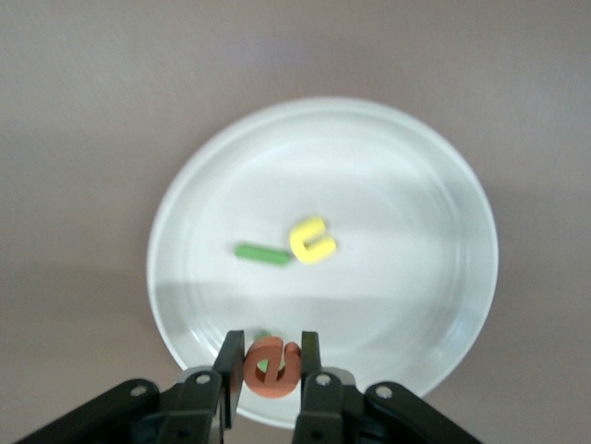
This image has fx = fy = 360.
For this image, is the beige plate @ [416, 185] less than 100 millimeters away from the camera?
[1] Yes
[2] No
2
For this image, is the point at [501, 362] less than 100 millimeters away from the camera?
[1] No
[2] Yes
1
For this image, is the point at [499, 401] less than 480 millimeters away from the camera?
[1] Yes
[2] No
1
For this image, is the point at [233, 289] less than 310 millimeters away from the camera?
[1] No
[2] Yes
2
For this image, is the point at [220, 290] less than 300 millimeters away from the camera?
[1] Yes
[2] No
1
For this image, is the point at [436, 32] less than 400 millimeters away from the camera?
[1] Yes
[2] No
1
